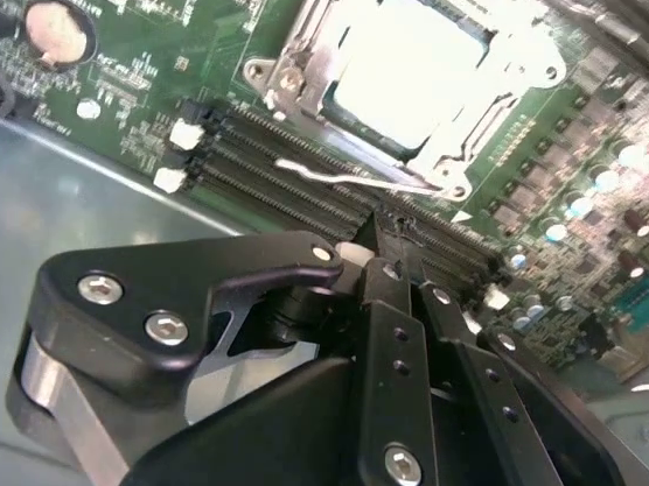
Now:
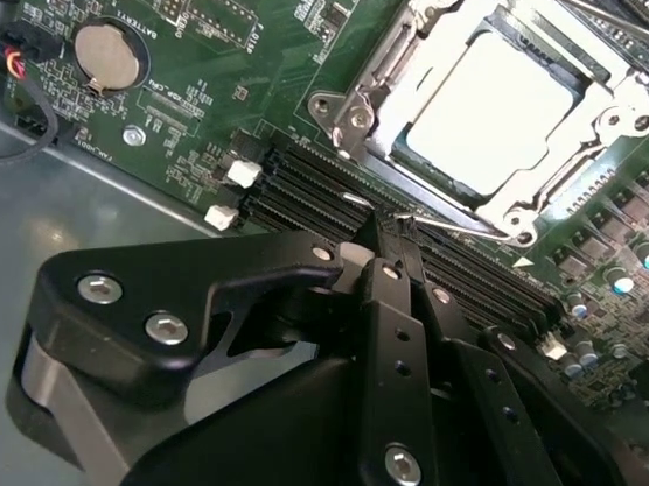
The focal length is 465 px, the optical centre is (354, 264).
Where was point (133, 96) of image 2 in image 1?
[85, 70]
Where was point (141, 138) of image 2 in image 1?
[96, 110]
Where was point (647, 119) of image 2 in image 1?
[553, 69]
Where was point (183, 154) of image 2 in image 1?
[135, 125]
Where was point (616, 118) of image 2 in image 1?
[523, 69]
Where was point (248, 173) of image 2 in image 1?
[190, 134]
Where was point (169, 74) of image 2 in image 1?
[116, 48]
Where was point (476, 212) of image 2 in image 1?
[407, 166]
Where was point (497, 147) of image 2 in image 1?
[418, 100]
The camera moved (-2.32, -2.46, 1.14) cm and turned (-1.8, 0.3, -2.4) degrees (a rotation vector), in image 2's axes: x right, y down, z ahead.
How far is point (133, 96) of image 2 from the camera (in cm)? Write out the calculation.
Match in image 1: (85, 70)
Lens distortion: small
With the camera's turn undone = (85, 70) rotated by (1.8, -0.3, 2.4) degrees = (87, 41)
Disparity in y = 41 - 96 = -55 px
Pixels from centre = 41 - 264 = -223 px
Depth = (focal length × move down - pixels from centre × move ahead) / disparity = (465 × (-2.46) - (-223) × 1.14) / (-55) = (-1143.9 - (-254.22)) / (-55) = -889.68 / (-55) = 16.2 cm
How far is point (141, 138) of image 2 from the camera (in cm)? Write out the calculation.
Match in image 1: (96, 110)
Lens distortion: small
With the camera's turn undone = (96, 110) rotated by (1.8, -0.3, 2.4) degrees = (97, 82)
Disparity in y = 82 - 138 = -56 px
Pixels from centre = 82 - 264 = -182 px
Depth = (focal length × move down - pixels from centre × move ahead) / disparity = (465 × (-2.46) - (-182) × 1.14) / (-56) = (-1143.9 - (-207.48)) / (-56) = -936.42 / (-56) = 16.7 cm
